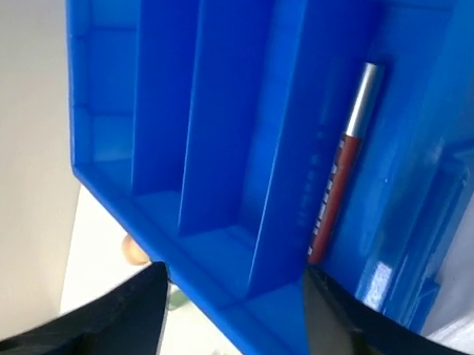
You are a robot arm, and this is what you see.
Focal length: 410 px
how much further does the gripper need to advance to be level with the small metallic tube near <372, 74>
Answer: About 11.9 cm along the axis.
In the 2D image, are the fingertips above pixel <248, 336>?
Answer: Yes.
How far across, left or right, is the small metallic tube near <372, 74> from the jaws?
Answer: Roughly 7.0 cm to the right for the small metallic tube near <372, 74>.
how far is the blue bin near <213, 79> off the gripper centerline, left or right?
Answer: Around 1.9 cm to the left.
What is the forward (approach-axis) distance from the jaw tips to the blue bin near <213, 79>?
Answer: Approximately 16.2 cm.
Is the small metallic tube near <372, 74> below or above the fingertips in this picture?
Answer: In the picture, the small metallic tube near <372, 74> is above the fingertips.
